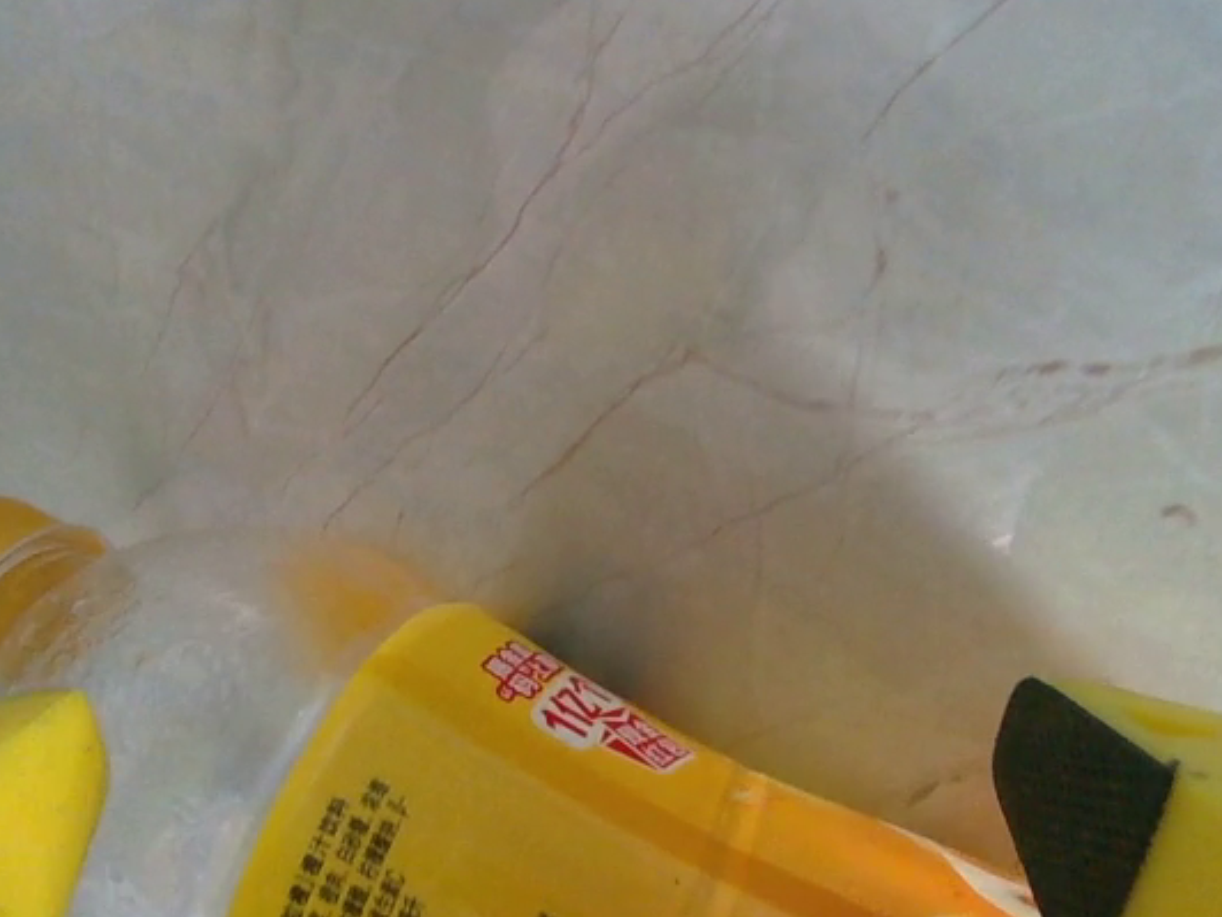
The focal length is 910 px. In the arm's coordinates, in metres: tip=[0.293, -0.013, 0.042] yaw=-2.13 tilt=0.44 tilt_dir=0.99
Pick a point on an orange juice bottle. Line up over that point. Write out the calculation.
Orange juice bottle: at (350, 757)
Where the gripper would land: (659, 551)
Offset right in the image: about -0.021 m
Offset up in the image: about -0.006 m
Image right, in the arm's axes = (cos(yaw), sin(yaw)) = (cos(-2.13), sin(-2.13)) = (-0.531, -0.848)
Image up, in the arm's axes = (-sin(yaw), cos(yaw)) = (0.848, -0.531)
Move = offset right * image right + offset up * image up = -0.021 * (-0.531, -0.848) + (-0.006) * (0.848, -0.531) = (0.006, 0.021) m
Target = tip + move = (0.293, -0.013) + (0.006, 0.021) = (0.299, 0.008) m
Distance to move = sqrt(0.006^2 + 0.021^2) = 0.022 m
Lined up to begin with (within 0.02 m)? 0.022 >= 0.02, so no
